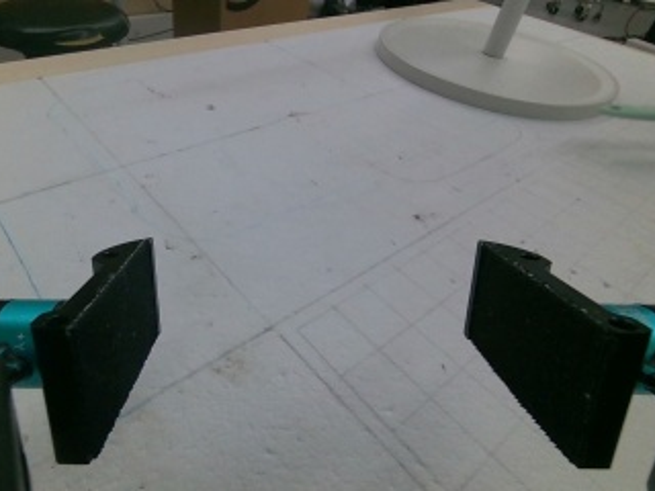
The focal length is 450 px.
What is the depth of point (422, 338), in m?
0.171
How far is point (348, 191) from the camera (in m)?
0.240
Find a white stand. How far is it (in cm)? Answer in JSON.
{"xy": [527, 78], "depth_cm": 37.2}
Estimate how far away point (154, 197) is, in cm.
22.0
